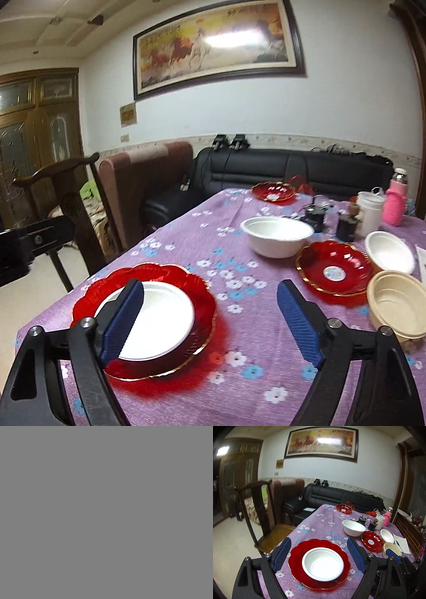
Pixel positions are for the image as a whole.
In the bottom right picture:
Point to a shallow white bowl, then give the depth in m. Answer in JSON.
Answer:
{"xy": [322, 563], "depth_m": 0.259}

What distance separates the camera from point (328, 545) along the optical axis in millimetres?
311

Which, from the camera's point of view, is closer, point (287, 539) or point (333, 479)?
point (287, 539)

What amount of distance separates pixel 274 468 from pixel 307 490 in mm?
1510

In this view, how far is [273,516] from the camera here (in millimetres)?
811

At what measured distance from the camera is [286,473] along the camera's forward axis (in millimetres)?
1948

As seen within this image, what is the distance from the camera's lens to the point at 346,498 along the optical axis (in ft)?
5.015

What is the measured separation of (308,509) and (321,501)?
320mm

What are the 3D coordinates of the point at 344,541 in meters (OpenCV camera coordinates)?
(0.132, 0.135, 0.395)

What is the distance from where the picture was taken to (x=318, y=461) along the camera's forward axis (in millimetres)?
1624

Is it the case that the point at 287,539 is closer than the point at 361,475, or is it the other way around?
the point at 287,539

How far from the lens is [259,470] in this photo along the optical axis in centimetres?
211.6

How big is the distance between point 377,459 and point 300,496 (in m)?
2.015

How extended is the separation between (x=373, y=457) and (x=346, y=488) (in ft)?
3.500

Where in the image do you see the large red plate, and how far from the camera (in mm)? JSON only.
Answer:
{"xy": [298, 557], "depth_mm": 246}

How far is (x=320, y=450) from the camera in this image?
1471 millimetres

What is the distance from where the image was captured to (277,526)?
33.40 inches

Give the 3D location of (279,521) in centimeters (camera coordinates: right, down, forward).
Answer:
(-75.1, 10.1, 140.6)

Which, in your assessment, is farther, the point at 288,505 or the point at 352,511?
the point at 288,505
